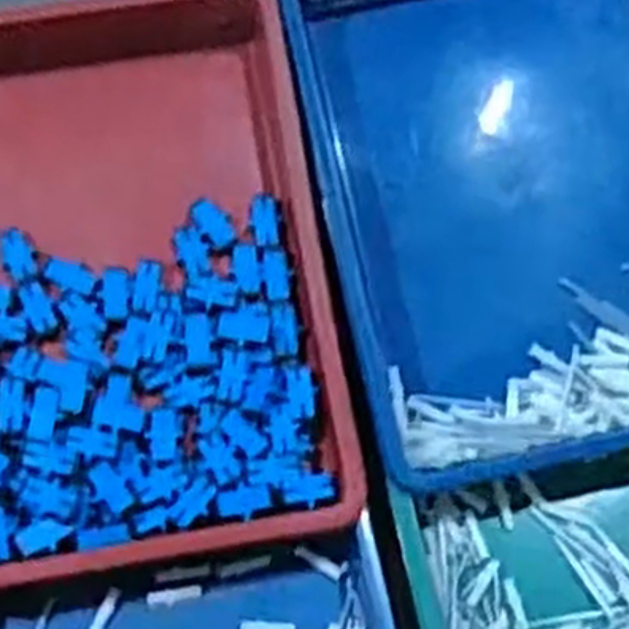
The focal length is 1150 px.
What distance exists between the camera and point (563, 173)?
2.281 ft

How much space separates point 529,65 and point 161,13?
22.2 centimetres

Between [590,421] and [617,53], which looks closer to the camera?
[590,421]

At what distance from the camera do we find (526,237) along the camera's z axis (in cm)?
68.2

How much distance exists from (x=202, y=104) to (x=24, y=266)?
0.463 feet

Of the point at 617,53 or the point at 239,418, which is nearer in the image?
the point at 239,418

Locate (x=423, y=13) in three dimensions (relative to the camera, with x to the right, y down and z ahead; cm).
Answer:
(6.6, -18.0, 71.0)

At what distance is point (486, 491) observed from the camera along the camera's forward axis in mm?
650

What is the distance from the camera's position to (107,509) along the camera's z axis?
0.622 meters

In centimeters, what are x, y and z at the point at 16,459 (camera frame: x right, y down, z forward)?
(-16.1, 7.9, 62.5)

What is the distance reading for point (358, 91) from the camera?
68.9cm

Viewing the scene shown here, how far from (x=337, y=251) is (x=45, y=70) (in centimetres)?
20.8

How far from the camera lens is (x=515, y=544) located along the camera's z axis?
63.8 centimetres

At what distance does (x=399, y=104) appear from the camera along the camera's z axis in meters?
0.695

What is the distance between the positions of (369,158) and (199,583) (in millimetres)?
263

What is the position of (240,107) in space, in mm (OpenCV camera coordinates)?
(-43, -121, 691)

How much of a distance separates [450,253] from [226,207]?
132 mm

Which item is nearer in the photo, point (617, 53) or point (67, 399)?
point (67, 399)

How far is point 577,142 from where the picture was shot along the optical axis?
2.300 ft

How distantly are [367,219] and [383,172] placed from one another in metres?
0.033

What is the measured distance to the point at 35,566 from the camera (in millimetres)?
611
